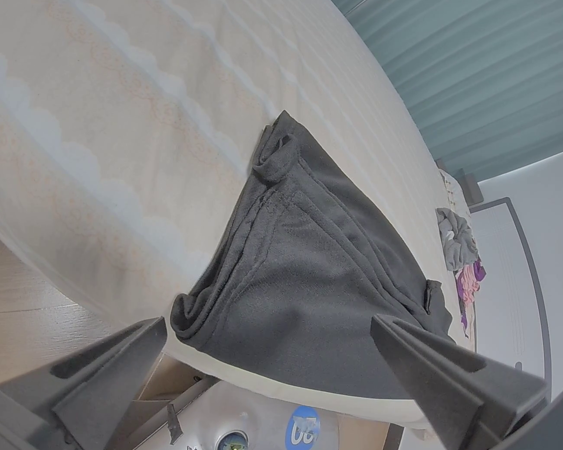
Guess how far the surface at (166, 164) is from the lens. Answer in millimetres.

about 111 millimetres

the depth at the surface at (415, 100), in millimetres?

about 1338 millimetres

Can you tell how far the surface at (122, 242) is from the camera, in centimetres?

about 9.1 centimetres

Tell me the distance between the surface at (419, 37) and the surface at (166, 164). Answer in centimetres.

about 172.8 centimetres

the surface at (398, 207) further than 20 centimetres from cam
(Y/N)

Y

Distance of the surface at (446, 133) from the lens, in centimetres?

about 144.2 centimetres

